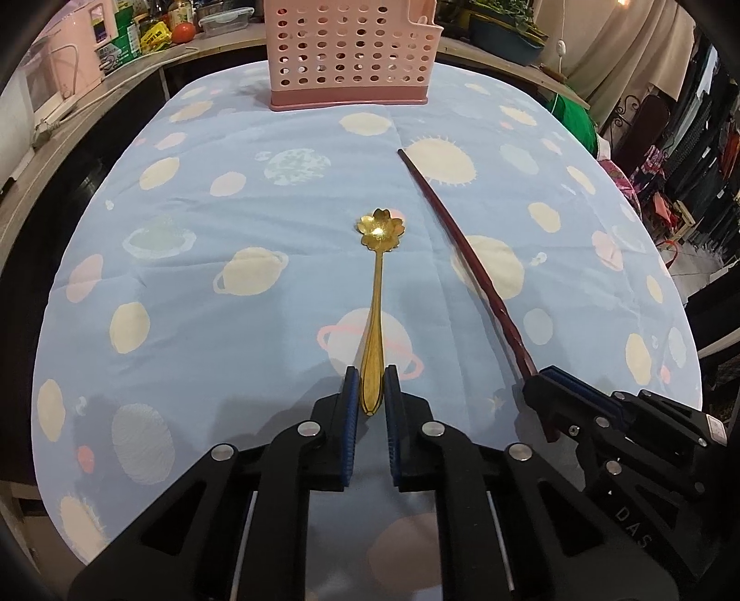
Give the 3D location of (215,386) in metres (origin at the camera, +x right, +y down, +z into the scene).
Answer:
(-0.077, 0.043, 0.121)

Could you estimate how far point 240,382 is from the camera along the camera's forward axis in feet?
0.406

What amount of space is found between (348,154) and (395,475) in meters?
0.219

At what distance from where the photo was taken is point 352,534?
96 mm

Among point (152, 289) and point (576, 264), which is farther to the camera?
point (576, 264)

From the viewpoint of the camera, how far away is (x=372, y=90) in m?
0.247

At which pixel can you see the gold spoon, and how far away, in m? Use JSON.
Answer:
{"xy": [376, 296], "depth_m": 0.152}

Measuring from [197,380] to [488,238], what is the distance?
0.650ft

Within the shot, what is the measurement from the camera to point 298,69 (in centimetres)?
20.8

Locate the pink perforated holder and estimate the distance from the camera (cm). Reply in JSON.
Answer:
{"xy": [352, 56], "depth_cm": 20.5}

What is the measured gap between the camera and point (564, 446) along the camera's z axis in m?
0.120

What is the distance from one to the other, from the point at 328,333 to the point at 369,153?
154 mm

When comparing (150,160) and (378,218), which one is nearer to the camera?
(378,218)

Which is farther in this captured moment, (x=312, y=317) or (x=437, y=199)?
(x=437, y=199)

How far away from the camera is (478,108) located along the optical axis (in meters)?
0.292

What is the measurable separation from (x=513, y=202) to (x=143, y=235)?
291 mm

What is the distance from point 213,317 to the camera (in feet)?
0.449

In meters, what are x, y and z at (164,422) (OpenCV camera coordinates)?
(-0.106, 0.063, 0.107)

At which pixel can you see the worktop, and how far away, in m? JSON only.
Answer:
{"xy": [231, 324], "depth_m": 0.137}

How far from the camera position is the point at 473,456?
6.5cm
